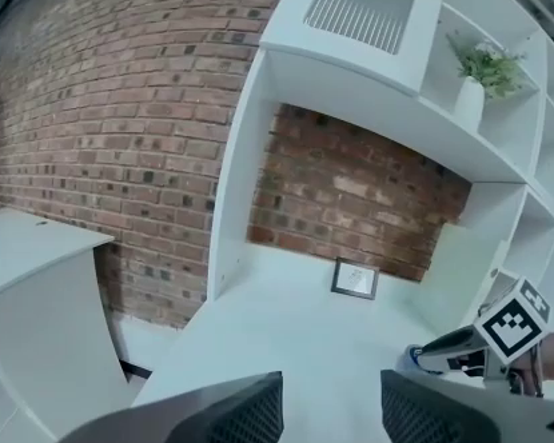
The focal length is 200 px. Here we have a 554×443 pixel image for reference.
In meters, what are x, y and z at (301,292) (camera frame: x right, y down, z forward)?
(0.064, 0.203, 0.552)

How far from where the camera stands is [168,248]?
766 millimetres

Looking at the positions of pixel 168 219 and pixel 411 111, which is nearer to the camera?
pixel 411 111

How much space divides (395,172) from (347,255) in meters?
0.346

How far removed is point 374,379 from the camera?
0.254 m

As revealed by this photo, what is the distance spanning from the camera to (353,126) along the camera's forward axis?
0.635 meters

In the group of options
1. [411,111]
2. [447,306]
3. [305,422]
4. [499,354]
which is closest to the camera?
[499,354]

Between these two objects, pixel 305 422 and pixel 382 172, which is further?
pixel 382 172

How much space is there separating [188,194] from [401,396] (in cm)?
78.3

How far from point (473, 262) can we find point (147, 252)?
3.663 feet

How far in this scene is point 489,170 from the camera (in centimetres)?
38.3

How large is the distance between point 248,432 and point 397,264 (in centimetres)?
78.9

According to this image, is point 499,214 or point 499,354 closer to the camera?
point 499,354

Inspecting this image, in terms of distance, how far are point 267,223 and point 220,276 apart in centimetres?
29.3

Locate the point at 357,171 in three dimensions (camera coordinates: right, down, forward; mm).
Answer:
(260, -178, 653)

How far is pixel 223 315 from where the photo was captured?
39.5cm

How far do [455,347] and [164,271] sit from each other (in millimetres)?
927

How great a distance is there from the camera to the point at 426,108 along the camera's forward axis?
12.94 inches

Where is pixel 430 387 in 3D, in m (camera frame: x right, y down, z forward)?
(0.056, 0.062, 0.044)

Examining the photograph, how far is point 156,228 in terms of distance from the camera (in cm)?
75.9

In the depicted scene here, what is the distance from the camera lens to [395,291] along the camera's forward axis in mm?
596

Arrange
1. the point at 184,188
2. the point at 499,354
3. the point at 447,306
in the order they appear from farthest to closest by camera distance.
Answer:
1. the point at 184,188
2. the point at 447,306
3. the point at 499,354

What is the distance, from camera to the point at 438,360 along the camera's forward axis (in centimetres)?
18.3
